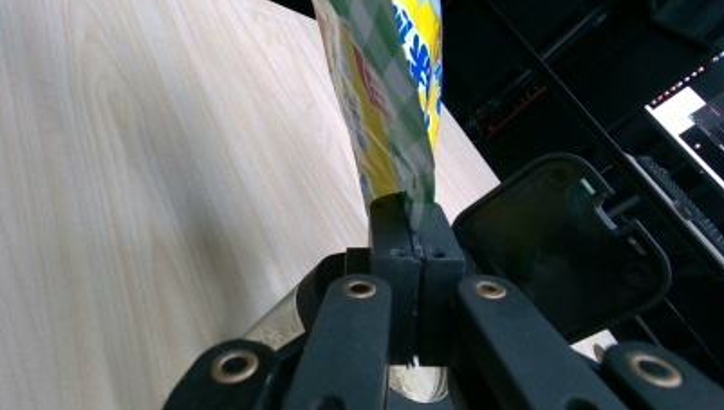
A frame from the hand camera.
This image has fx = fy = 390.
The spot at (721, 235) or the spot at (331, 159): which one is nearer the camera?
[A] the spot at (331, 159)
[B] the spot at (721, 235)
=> A
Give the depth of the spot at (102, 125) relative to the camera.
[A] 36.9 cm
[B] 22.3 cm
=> B
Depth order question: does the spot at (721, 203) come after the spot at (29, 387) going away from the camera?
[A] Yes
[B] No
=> A
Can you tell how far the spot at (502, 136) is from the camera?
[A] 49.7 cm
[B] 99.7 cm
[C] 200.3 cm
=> C
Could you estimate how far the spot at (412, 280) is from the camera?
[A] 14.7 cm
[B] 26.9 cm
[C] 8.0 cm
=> C
